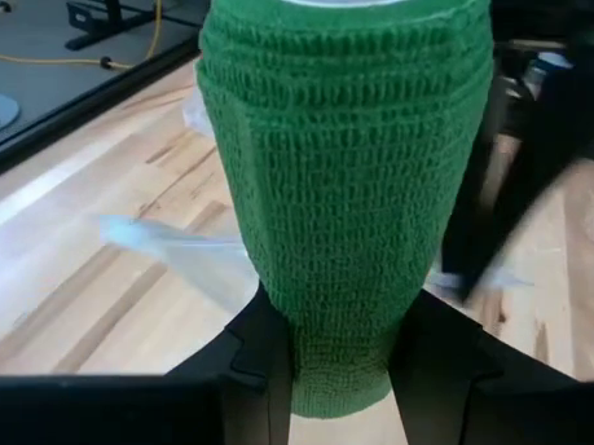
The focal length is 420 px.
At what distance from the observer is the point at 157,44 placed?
2584 millimetres

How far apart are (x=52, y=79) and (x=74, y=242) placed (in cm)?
225.0

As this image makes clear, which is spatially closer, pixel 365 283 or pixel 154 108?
pixel 365 283

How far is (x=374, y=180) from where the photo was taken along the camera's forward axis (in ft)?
0.20

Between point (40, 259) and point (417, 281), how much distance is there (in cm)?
32.2

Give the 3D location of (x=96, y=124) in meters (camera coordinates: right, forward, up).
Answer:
(-0.219, 0.452, 0.106)

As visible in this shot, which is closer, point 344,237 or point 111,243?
point 344,237

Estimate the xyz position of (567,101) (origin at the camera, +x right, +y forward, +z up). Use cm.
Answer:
(6.3, 9.9, 2.8)

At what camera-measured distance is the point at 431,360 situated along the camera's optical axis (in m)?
0.07

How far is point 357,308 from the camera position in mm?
78

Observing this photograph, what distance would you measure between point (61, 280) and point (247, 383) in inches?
11.74

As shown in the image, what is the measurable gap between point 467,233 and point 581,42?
5.5cm

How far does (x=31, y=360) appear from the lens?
257 millimetres

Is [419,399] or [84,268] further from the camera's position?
[84,268]

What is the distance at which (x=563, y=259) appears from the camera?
1.200 ft

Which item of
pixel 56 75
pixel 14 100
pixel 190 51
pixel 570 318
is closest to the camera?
pixel 570 318

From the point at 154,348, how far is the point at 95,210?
5.94 inches

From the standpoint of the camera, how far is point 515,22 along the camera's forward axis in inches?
4.19

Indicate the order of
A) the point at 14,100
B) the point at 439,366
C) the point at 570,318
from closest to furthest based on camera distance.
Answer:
1. the point at 439,366
2. the point at 570,318
3. the point at 14,100

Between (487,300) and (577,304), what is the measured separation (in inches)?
2.92

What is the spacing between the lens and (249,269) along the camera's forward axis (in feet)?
1.07

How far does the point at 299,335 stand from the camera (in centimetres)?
8.2

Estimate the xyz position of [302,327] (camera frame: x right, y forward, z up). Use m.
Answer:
(0.001, 0.081, -0.020)
